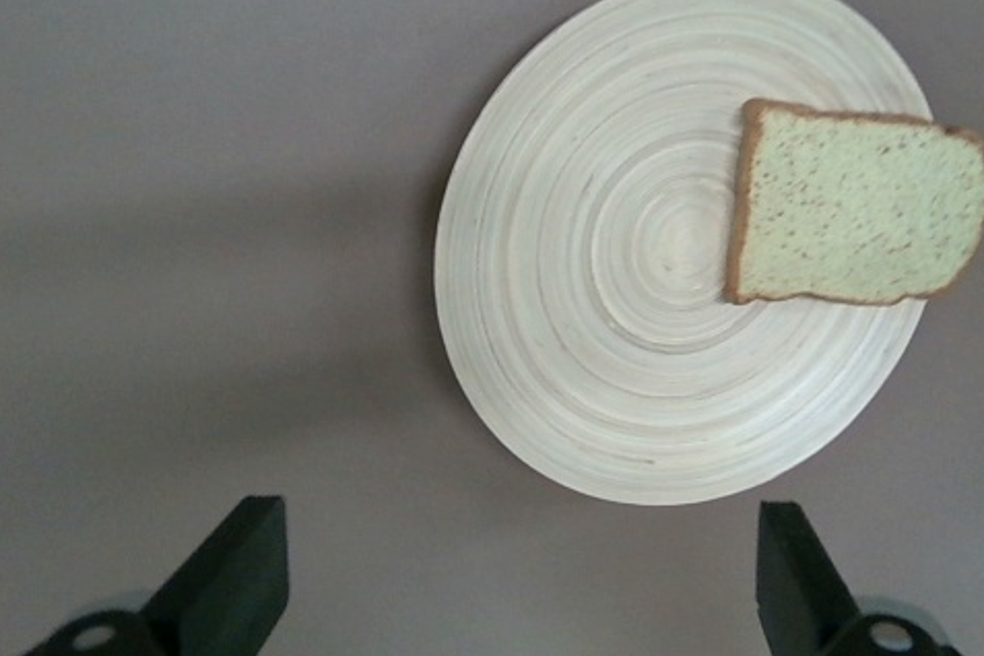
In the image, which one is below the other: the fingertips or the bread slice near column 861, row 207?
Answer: the fingertips
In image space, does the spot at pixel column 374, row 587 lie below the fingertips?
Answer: yes
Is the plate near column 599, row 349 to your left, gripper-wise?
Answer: no
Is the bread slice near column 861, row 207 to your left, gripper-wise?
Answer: no
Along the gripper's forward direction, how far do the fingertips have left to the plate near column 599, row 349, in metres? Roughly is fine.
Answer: 0.28m
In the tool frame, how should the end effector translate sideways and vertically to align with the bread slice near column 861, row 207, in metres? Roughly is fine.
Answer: right: 0.17m; up: 0.04m
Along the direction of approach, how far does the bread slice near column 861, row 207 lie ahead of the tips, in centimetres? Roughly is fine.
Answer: 28cm
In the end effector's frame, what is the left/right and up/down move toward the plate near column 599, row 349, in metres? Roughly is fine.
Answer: right: 0.02m; down: 0.04m
